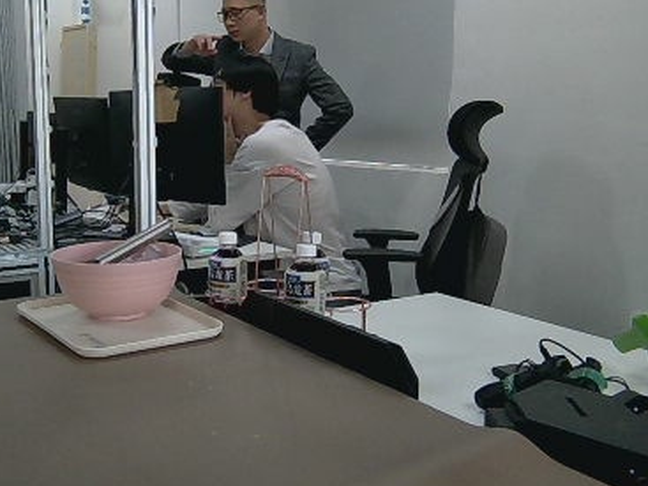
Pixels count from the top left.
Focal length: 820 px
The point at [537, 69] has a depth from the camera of 3.0 metres.
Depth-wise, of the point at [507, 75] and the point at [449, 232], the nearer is the point at [449, 232].
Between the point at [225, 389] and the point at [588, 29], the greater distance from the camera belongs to the point at [588, 29].
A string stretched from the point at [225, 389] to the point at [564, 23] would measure 2.4 metres.
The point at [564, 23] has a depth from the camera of 2.9 metres.
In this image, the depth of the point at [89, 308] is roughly 1.2 metres.
